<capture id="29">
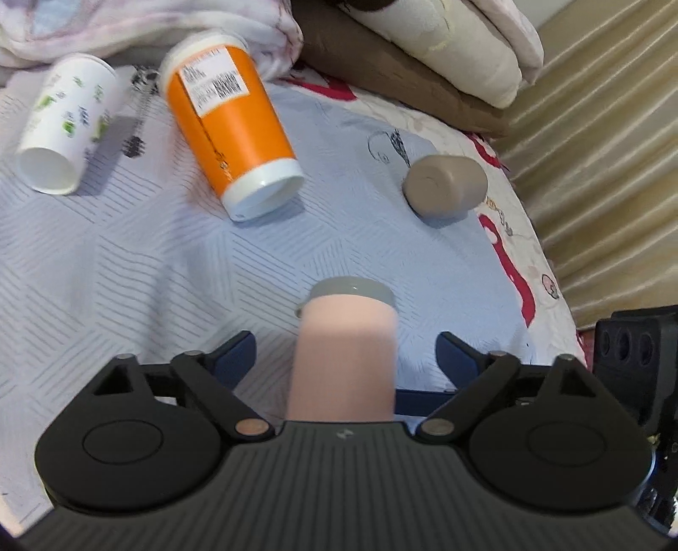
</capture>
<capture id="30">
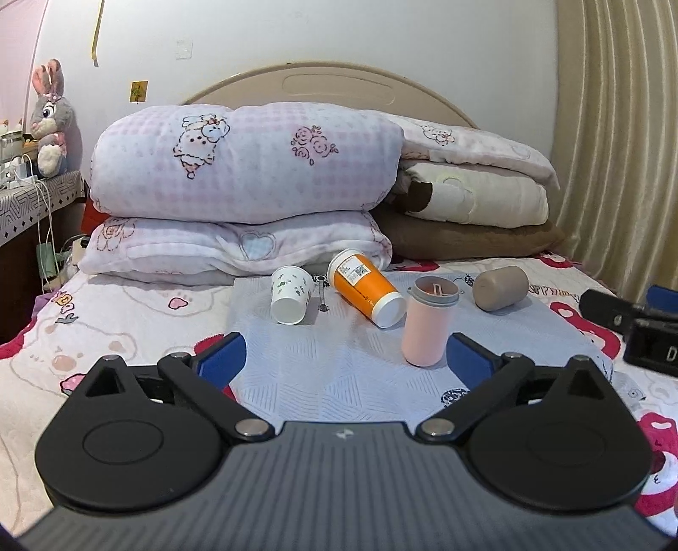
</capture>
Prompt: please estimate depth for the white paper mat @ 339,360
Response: 405 mm

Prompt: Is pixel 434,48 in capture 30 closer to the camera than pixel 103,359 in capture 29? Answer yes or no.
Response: no

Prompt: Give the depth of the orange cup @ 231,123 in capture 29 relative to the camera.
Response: 179 mm

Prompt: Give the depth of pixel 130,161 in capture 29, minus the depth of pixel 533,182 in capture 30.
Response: -617 mm

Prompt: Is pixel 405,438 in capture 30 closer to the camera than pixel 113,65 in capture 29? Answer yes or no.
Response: yes

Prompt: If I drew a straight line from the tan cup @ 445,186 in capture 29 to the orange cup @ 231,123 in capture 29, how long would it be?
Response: 228 mm

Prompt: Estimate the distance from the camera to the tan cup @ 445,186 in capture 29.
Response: 319 mm

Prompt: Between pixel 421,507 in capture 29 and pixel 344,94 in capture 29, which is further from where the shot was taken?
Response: pixel 344,94 in capture 29

